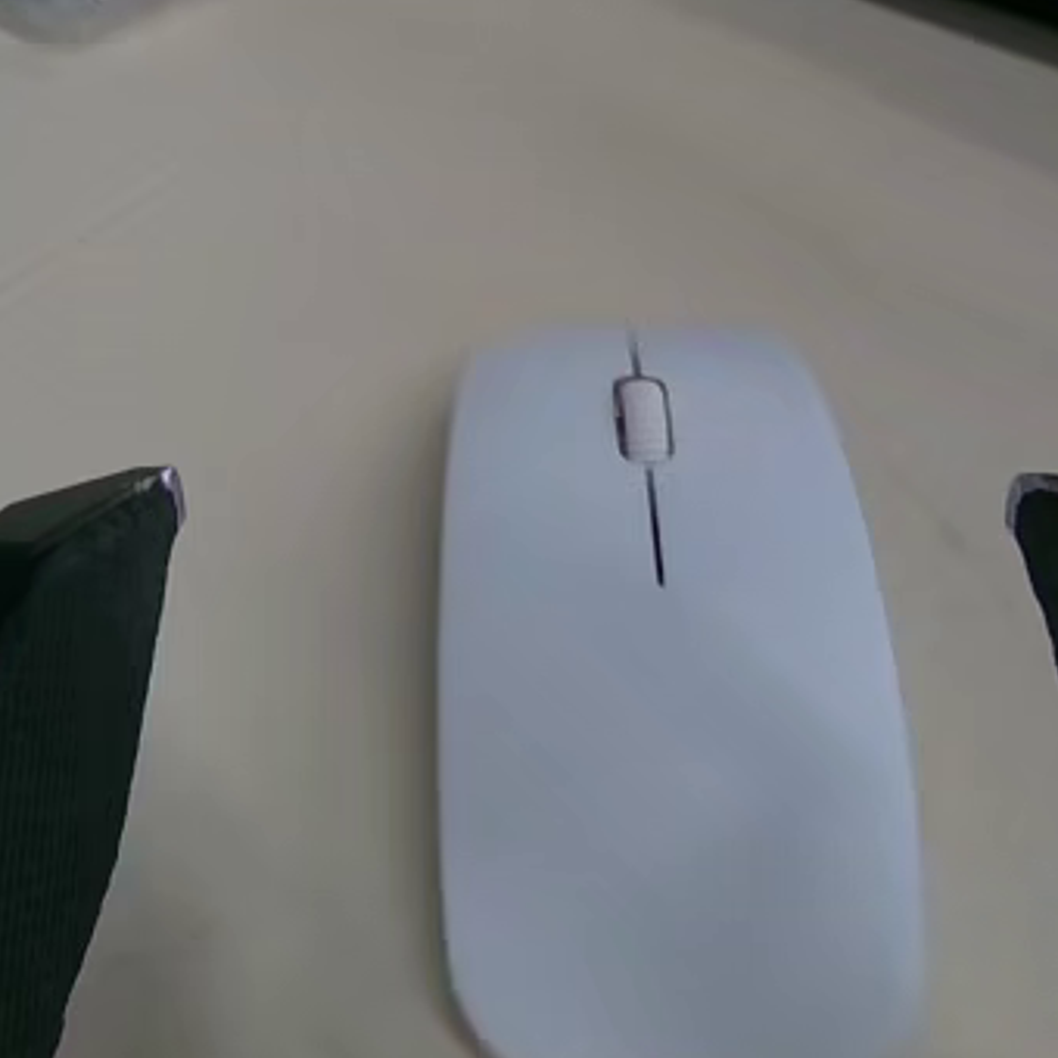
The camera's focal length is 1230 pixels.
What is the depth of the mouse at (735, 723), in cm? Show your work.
Real size ≈ 5.8 cm
Opposite edges: (437, 723), (907, 723)
Apparent size = 907 - 437 = 470 px
Distance = focal length · real size / apparent size = 1230 · 5.8 / 470 = 15.2 cm
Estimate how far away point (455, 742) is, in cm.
15.4
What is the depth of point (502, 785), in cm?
14.9
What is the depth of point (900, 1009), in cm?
12.9
